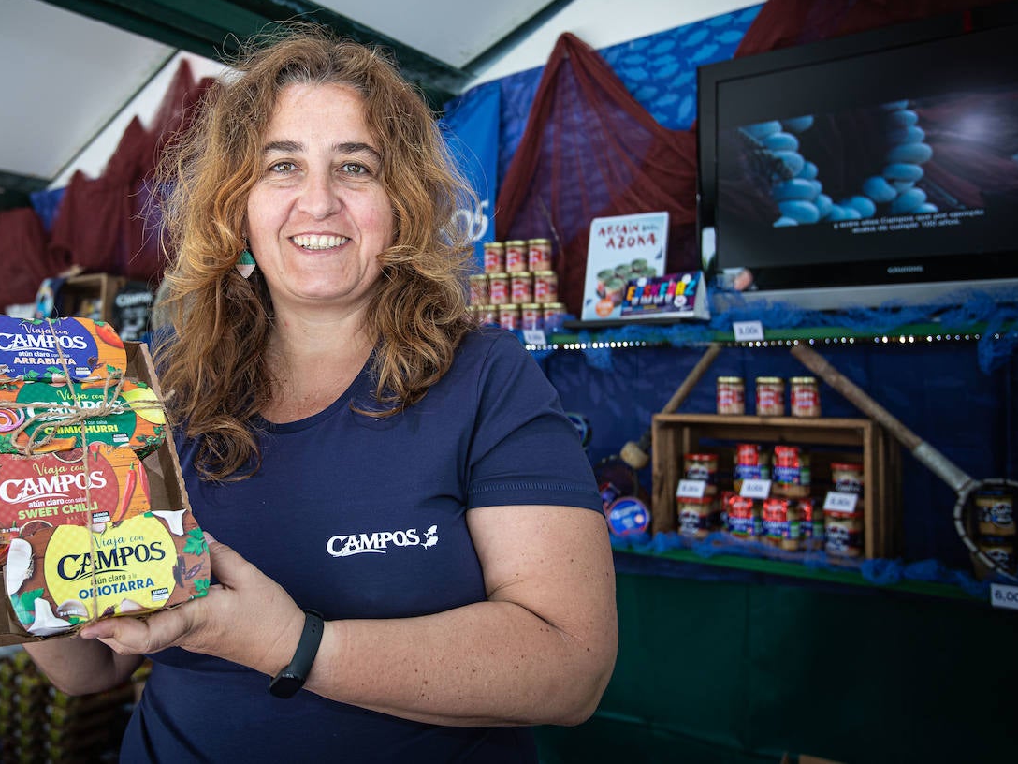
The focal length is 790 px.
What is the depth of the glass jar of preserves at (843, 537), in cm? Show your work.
Endpoints: (843, 513), (843, 557)
Actual span ≈ 13.9 cm
Span in pixels = 557 − 513 = 44 px
Depth = focal length × actual span / span in pixels = 790 × 13.9 / 44 = 249.6 cm
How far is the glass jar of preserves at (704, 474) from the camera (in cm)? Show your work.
Endpoints: (705, 452), (705, 496)
Actual span ≈ 15.7 cm
Span in pixels = 496 − 452 = 44 px
Depth = focal length × actual span / span in pixels = 790 × 15.7 / 44 = 281.9 cm
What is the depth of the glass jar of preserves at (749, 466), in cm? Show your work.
Endpoints: (741, 443), (741, 488)
Actual span ≈ 15.6 cm
Span in pixels = 488 − 443 = 45 px
Depth = focal length × actual span / span in pixels = 790 × 15.6 / 45 = 273.9 cm
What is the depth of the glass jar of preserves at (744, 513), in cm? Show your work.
Endpoints: (742, 496), (742, 538)
Actual span ≈ 14.1 cm
Span in pixels = 538 − 496 = 42 px
Depth = focal length × actual span / span in pixels = 790 × 14.1 / 42 = 265.2 cm
